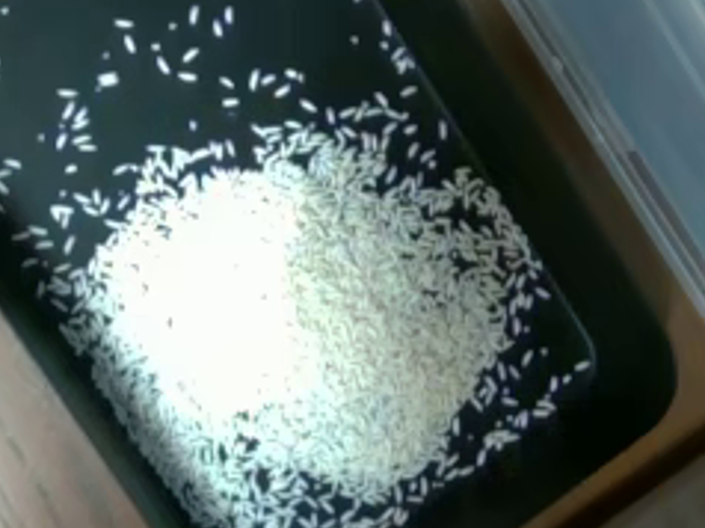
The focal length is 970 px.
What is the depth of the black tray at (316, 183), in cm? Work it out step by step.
True span ≈ 19.8 cm
Edges: (41, 367), (492, 66)
Span in the image = √((492 − 41)² + (367 − 66)²) = 542 px
Distance = focal length × true span / span in the image = 970 × 19.8 / 542 = 35.4 cm
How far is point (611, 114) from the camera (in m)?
0.368
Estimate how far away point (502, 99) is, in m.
0.359
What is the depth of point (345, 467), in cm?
35.9
